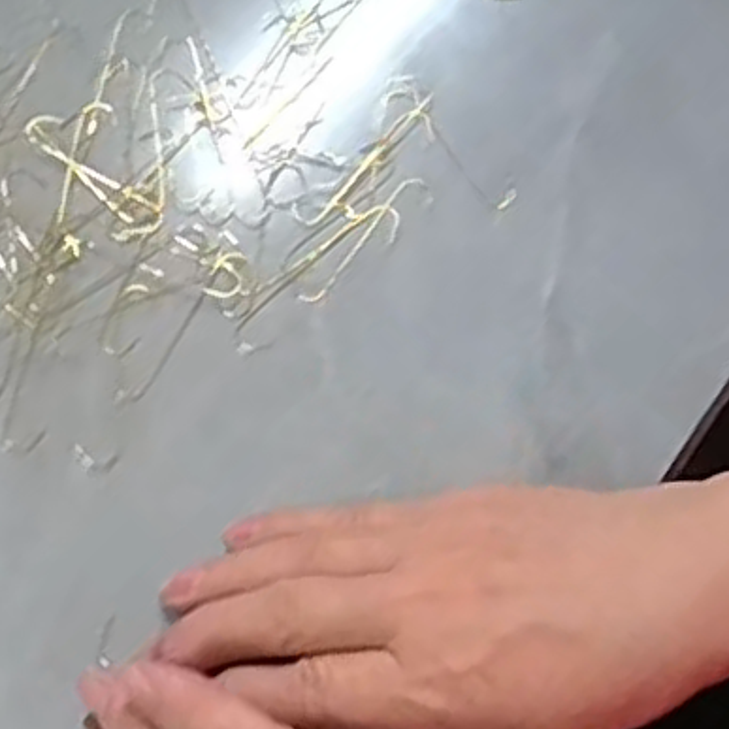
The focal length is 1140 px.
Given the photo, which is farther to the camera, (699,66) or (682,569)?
(699,66)

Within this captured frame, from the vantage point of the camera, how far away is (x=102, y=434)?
379 millimetres

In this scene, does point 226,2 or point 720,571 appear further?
point 226,2

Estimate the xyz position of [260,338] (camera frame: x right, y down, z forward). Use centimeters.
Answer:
(-3.5, -0.9, 38.8)

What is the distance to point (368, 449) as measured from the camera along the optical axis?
0.374 meters

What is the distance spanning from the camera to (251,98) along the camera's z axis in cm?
42.2

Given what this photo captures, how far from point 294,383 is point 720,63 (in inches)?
8.07

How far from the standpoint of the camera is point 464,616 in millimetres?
312

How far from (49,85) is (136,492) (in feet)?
0.515

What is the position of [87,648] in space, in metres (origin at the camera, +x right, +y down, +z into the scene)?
(-0.082, 0.084, 0.355)

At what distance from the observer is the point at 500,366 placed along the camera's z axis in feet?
1.265

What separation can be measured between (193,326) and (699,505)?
17.5cm

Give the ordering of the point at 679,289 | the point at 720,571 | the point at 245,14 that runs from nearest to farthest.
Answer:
1. the point at 720,571
2. the point at 679,289
3. the point at 245,14

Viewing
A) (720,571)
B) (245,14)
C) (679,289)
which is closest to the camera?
(720,571)

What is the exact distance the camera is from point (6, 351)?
38.8cm

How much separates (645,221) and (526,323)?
61 mm

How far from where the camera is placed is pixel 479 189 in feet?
1.339

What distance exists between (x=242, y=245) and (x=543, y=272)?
106 mm

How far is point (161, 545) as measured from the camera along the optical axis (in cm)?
36.4

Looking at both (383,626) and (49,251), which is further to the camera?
(49,251)

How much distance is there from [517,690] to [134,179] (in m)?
0.220

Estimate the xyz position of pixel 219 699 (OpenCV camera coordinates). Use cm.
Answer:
(-3.7, 8.6, 30.7)

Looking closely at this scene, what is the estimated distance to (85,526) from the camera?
14.47 inches
